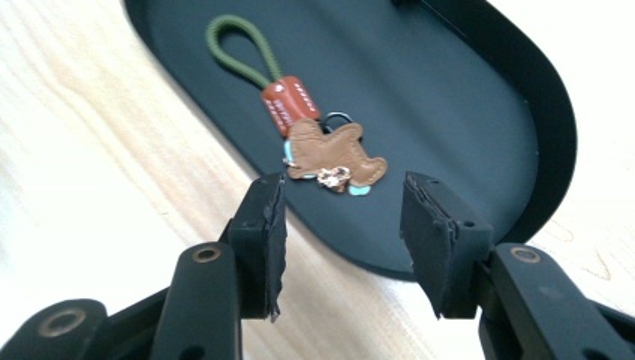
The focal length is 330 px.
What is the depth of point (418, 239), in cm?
9.1
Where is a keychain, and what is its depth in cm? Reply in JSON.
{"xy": [327, 158], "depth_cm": 18.5}
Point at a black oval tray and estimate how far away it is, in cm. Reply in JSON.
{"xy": [429, 68], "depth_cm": 20.1}
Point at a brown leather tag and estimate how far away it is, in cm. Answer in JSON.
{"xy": [289, 104], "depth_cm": 19.5}
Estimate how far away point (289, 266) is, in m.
0.187
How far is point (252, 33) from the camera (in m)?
0.214
